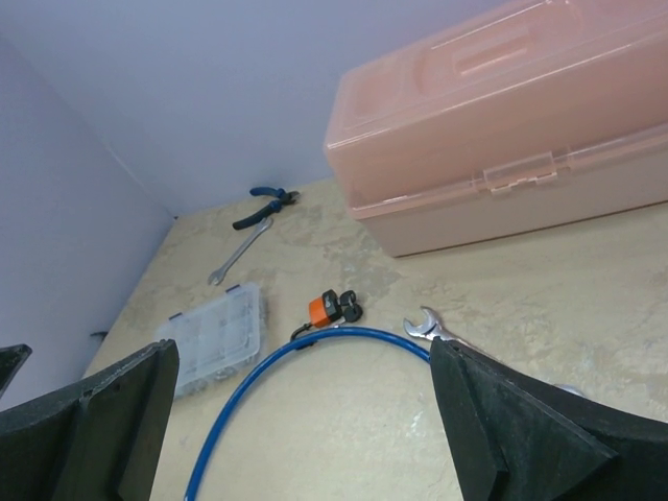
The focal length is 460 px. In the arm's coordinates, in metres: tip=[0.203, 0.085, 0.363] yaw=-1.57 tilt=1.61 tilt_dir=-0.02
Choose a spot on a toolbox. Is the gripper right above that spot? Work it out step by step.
Toolbox: at (539, 115)
Spot straight below the gripper: below the picture
Gap right in the picture ≈ 0.155 m
Gap up in the picture ≈ 0.327 m
Picture right, in the arm's axes = (cos(yaw), sin(yaw)) = (cos(-1.57), sin(-1.57)) = (0.001, -1.000)
Picture up, in the arm's axes = (-sin(yaw), cos(yaw)) = (1.000, 0.001)
Move = gap right × picture right + gap up × picture up = 0.155 × (0.001, -1.000) + 0.327 × (1.000, 0.001) = (0.327, -0.155) m
Goal = tip + move = (0.203, 0.085) + (0.327, -0.155) = (0.530, -0.070) m
Length of the move = √(0.327² + (-0.155)²) = 0.362 m
Lined up (within 0.02 m)? 0.362 ≥ 0.02, so no
